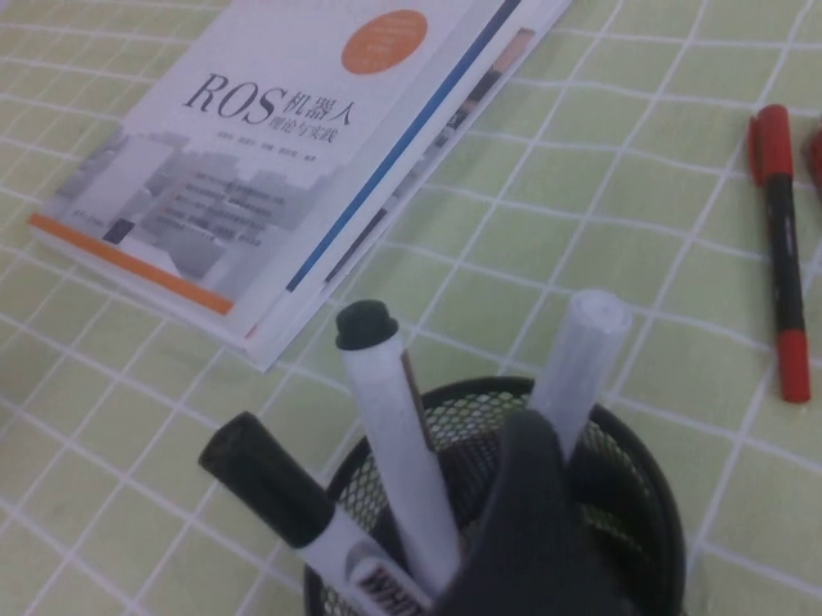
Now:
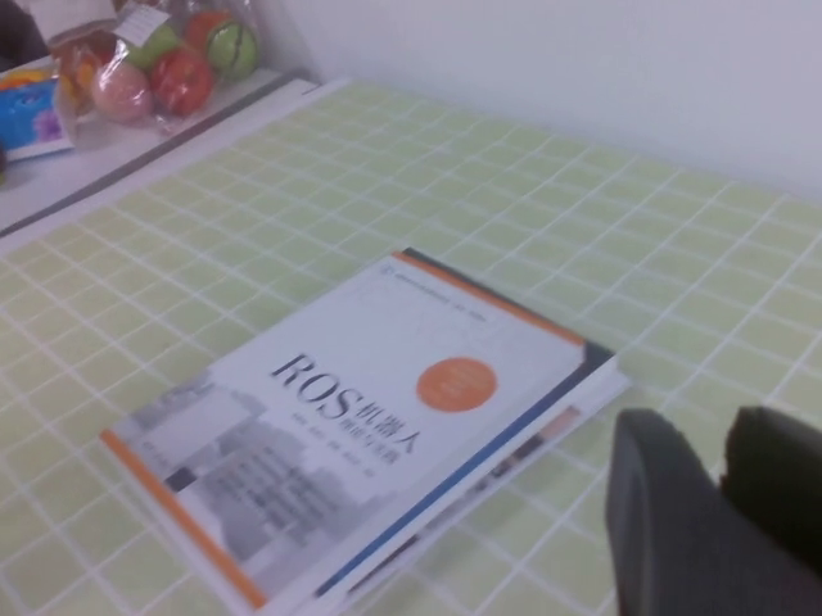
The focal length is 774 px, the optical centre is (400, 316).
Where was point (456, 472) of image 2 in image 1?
[406, 130]
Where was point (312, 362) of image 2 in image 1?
[225, 78]
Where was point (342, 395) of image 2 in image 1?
[264, 98]
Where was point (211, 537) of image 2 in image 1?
[162, 268]
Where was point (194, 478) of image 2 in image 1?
[132, 225]
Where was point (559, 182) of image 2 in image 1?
out of view
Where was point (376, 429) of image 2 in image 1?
[308, 115]
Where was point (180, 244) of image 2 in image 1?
[71, 32]
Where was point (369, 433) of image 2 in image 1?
[301, 122]
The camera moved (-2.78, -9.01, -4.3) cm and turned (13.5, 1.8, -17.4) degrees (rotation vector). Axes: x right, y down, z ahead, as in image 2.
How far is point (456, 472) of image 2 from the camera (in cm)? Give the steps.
In image 1: (406, 130)
Lens distortion: small
With the camera's turn undone = (406, 130) rotated by (-13.5, -1.8, 17.4) degrees = (409, 320)
Shift in y = 320 - 472 = -152 px
Pixels from centre = 320 - 316 = 4 px
Depth = (focal length · move down - pixels from centre · move ahead) / shift = (774 · (-9.01) - 4 · (-4.3)) / (-152) = (-6973.74 - (-17.2)) / (-152) = -6956.54 / (-152) = 45.8 cm
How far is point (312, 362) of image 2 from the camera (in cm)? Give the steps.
In image 1: (225, 78)
Lens distortion: small
With the camera's turn undone = (225, 78) rotated by (-13.5, -1.8, 17.4) degrees = (258, 221)
Shift in y = 221 - 362 = -141 px
Pixels from centre = 221 - 316 = -95 px
Depth = (focal length · move down - pixels from centre · move ahead) / shift = (774 · (-9.01) - (-95) · (-4.3)) / (-141) = (-6973.74 - 408.5) / (-141) = -7382.24 / (-141) = 52.4 cm
